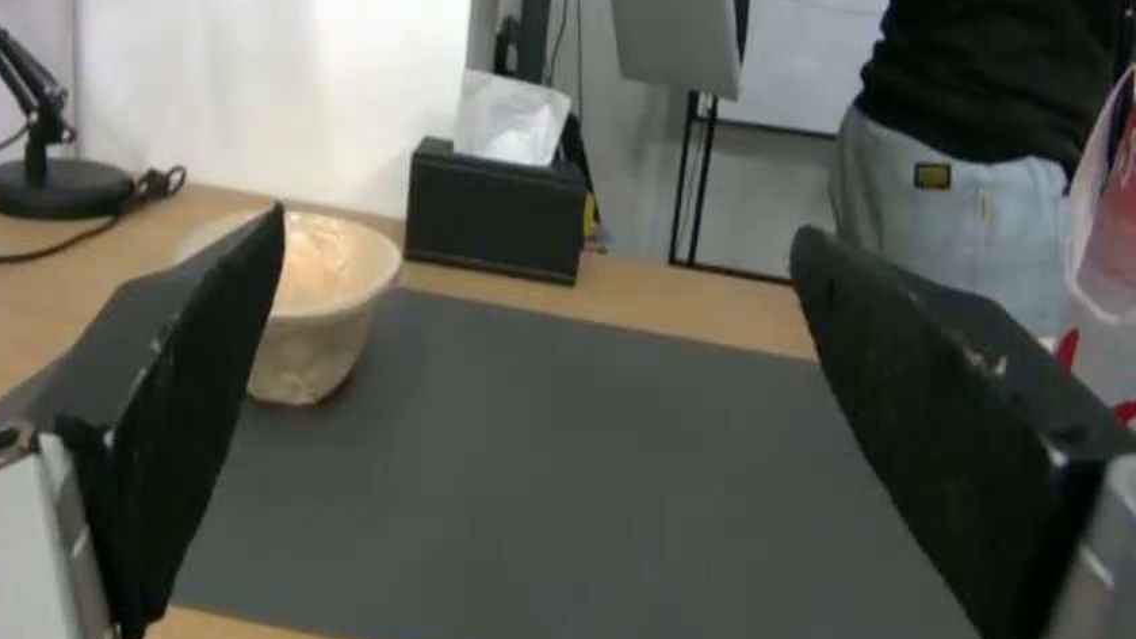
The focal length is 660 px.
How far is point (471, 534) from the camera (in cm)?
36.9
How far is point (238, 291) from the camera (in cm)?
10.9
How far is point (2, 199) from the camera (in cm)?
68.6
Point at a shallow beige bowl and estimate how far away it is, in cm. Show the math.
Position in the image: (339, 268)
Endpoints: (306, 404), (347, 221)
Size in the image = √((347 − 306)² + (404 − 221)²) = 188 px
Real size ≈ 14.9 cm
Depth = focal length × real size / size in the image = 660 × 14.9 / 188 = 52.3 cm
